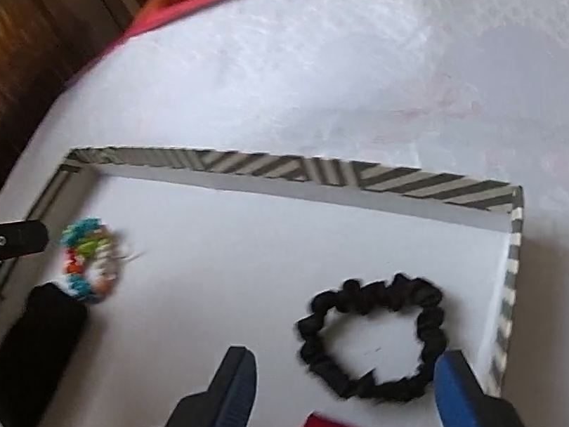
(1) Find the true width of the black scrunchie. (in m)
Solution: My estimate is 0.062 m.
